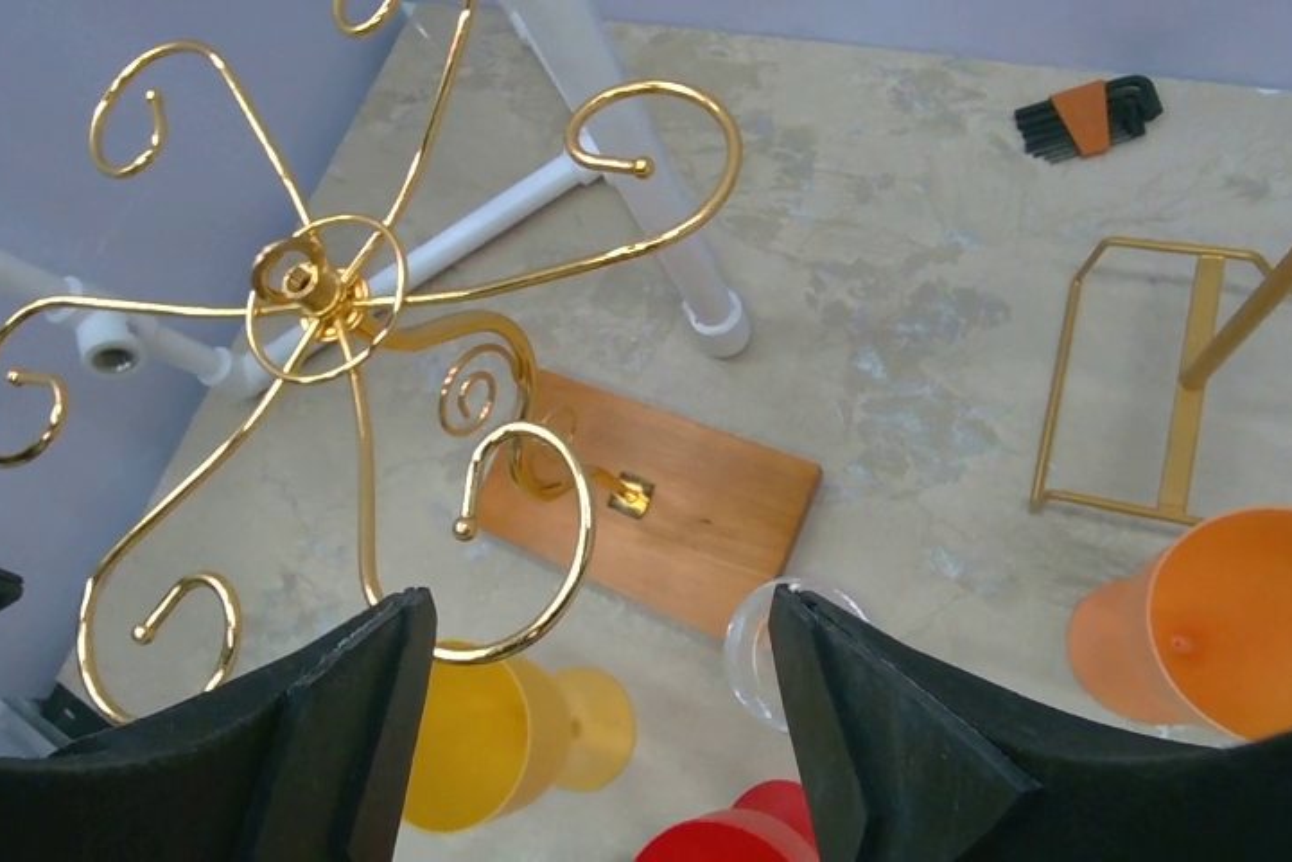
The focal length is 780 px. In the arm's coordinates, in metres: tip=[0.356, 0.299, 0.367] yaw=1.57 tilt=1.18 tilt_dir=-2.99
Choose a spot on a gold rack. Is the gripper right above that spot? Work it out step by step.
Gold rack: at (311, 291)
Spot straight below the gripper: (809, 671)
Offset right in the picture ~ -0.100 m
Offset up in the picture ~ 0.093 m
Picture right, in the arm's axes = (cos(yaw), sin(yaw)) = (cos(1.57), sin(1.57)) = (0.001, 1.000)
Picture up, in the arm's axes = (-sin(yaw), cos(yaw)) = (-1.000, 0.001)
Move = offset right * picture right + offset up * picture up = -0.100 * (0.001, 1.000) + 0.093 * (-1.000, 0.001) = (-0.093, -0.100) m
New position = tip + move = (0.356, 0.299) + (-0.093, -0.100) = (0.263, 0.199) m
Length of the move = sqrt((-0.093)**2 + (-0.100)**2) = 0.137 m
Lined up (within 0.02 m)? 0.137 >= 0.02, so no
